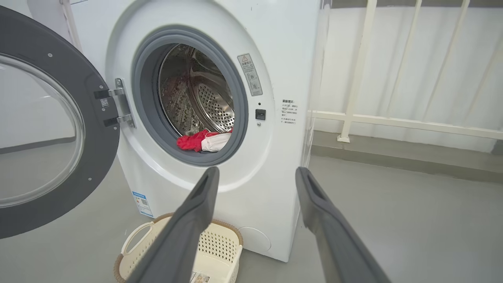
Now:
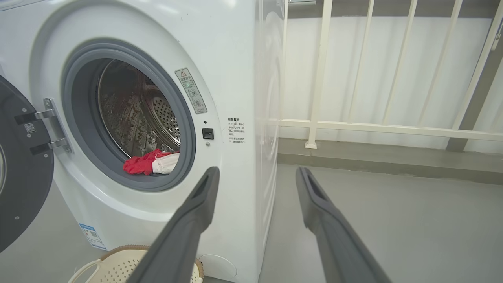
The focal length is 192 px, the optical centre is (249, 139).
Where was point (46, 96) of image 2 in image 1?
[117, 76]
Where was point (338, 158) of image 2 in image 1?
[372, 153]
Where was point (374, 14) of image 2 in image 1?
[423, 4]
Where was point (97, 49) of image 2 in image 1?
[168, 35]
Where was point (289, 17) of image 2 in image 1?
[332, 7]
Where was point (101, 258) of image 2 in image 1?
[154, 221]
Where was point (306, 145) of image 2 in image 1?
[339, 138]
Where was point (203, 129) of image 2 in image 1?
[257, 110]
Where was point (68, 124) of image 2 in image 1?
[134, 101]
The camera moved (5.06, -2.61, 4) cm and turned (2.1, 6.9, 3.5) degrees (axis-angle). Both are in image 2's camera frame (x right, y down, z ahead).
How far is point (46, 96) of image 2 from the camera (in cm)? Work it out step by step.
Same point in image 1: (117, 76)
Lens distortion: too large to triangulate
Estimated depth ≈ 42.1 cm
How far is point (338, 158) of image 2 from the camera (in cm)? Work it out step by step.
Same point in image 1: (372, 153)
Lens distortion: small
Corrected for the turn = (372, 153) rotated by (-2.1, -6.9, -3.5) degrees = (343, 153)
Parallax in x = 343 - 338 = 5 px, too small to triangulate
Estimated depth ≈ 108.2 cm
